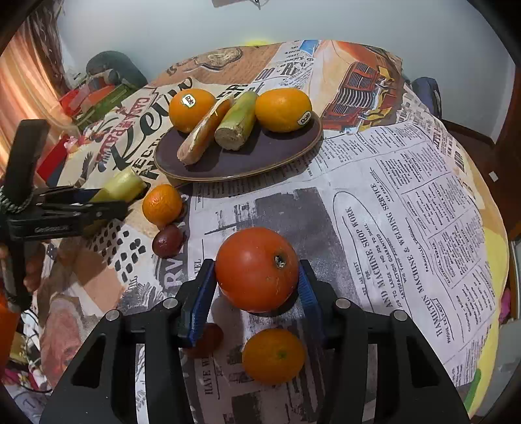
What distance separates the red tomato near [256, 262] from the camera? Its depth is about 9.6 centimeters.
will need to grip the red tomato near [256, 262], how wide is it 4.5 centimeters, roughly.
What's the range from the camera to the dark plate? 19.7 centimeters from the camera.
